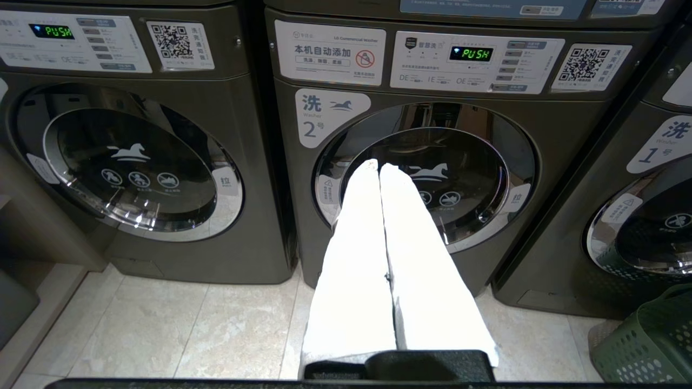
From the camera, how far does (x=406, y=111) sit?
70.2cm

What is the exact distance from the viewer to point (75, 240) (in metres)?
1.194

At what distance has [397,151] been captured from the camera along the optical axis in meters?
0.799

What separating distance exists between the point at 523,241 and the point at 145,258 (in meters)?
1.240

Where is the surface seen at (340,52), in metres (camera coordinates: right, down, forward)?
(-0.009, -0.252, 0.619)

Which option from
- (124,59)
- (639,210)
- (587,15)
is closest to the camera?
(587,15)

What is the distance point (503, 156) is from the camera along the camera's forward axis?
784 millimetres

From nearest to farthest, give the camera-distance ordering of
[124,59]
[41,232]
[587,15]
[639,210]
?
[587,15]
[124,59]
[639,210]
[41,232]

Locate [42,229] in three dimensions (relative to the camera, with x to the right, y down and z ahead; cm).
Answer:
(-99.3, 10.8, 116.1)

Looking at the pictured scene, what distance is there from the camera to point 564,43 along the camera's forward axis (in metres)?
0.582

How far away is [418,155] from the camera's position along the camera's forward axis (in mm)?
806

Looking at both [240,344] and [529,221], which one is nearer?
[529,221]

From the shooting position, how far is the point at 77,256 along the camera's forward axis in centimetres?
127.7

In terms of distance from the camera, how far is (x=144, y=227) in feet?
3.417

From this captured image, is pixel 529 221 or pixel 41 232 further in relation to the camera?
pixel 41 232

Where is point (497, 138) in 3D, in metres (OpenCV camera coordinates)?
(0.318, -0.124, 0.746)

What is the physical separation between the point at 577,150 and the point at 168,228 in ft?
3.550

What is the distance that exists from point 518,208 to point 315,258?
0.609m

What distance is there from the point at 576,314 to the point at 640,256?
15.21 inches

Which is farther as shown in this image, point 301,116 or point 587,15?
point 301,116

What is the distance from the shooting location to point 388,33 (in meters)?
0.585

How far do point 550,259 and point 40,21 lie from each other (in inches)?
51.06

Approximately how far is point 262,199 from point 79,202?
0.519 metres
